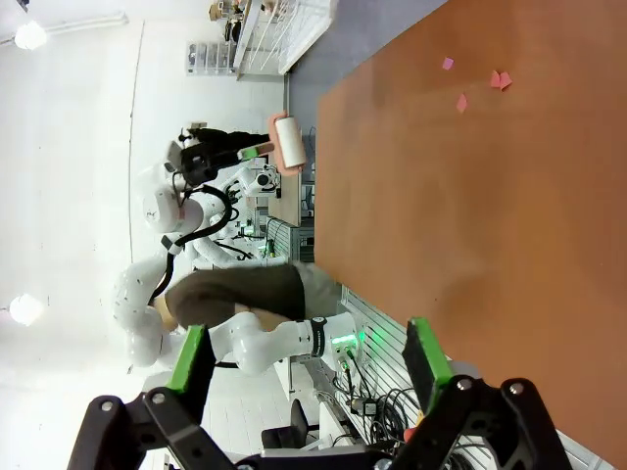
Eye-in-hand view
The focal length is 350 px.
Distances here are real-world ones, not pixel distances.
Next, the distance between pixel [104, 250] and pixel [260, 73].
Answer:
roughly 7.8 ft
Next, the distance between pixel [519, 429] and pixel [251, 64].
Answer:
roughly 12.3 ft
Next, the distance between pixel [255, 65] and pixel [235, 402].
Answer:
roughly 10.5 ft
Measure how much further back pixel [104, 250] is relative to pixel [519, 429].
Answer:
roughly 9.7 ft
Pixel [251, 64] — depth?
Answer:
roughly 10.7 ft
How far back from the lens is pixel [260, 73]?
Answer:
roughly 11.1 ft
Pixel [379, 164] is how far from the camera?
Answer:
roughly 2.5 ft
I'm trying to tell which is farther from the camera, pixel [235, 402] or pixel [255, 65].
Answer:
pixel [255, 65]
